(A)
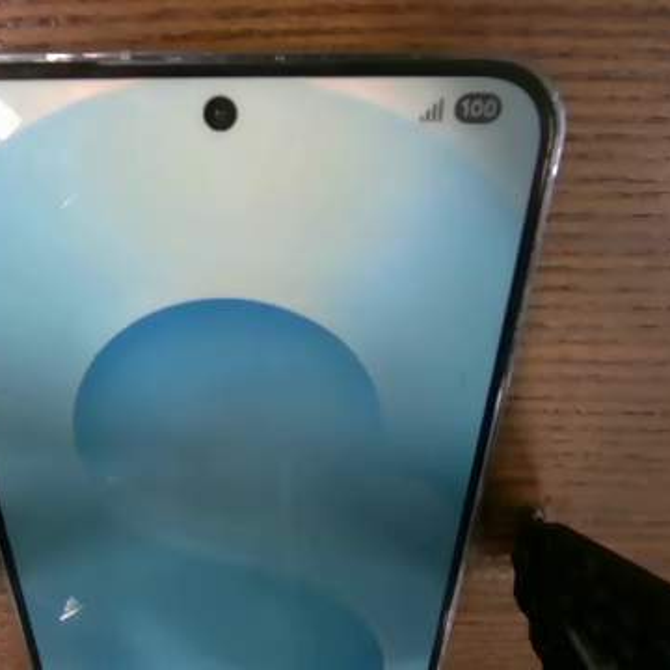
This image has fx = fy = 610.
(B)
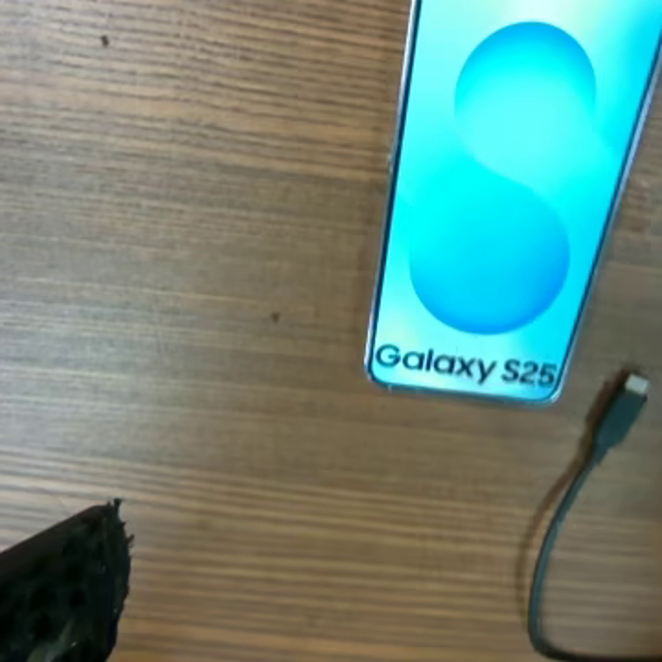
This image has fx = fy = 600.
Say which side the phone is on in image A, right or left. left
